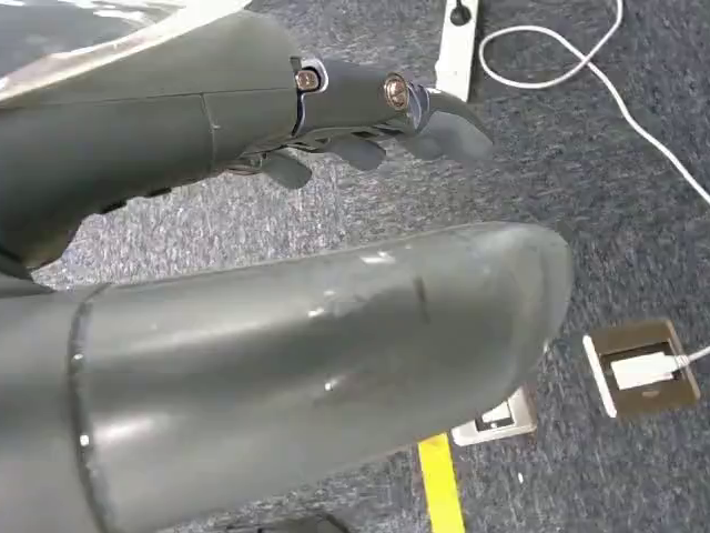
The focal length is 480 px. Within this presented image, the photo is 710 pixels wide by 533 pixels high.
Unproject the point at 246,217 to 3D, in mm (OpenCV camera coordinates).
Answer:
(-197, -90, 869)

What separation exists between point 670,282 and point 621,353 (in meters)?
0.128

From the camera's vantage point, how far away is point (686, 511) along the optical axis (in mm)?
594

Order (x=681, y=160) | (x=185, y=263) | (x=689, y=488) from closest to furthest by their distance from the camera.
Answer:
(x=689, y=488)
(x=681, y=160)
(x=185, y=263)

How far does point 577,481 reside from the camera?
630 millimetres

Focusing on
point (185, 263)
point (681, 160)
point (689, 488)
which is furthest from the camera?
point (185, 263)

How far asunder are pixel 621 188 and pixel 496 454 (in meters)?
0.446

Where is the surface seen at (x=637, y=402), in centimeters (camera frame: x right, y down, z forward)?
(38.4, 18.5, 63.8)

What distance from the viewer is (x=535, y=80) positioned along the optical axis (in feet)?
2.678

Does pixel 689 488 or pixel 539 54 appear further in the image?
pixel 539 54

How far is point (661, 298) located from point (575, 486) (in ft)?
0.957

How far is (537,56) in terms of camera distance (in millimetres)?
828

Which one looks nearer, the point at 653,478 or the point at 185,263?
the point at 653,478

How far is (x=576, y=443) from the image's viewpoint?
0.643 metres

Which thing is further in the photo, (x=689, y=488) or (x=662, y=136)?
(x=662, y=136)

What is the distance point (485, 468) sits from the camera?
0.660 m

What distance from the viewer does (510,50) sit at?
84.3cm

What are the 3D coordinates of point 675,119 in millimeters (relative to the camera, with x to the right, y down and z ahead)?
(507, -233, 743)

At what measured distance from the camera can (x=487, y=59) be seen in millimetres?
848

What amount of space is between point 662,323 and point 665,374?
0.071 metres

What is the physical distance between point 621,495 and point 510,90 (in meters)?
0.646

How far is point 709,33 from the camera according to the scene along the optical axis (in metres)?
0.776

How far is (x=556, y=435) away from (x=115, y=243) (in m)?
0.833
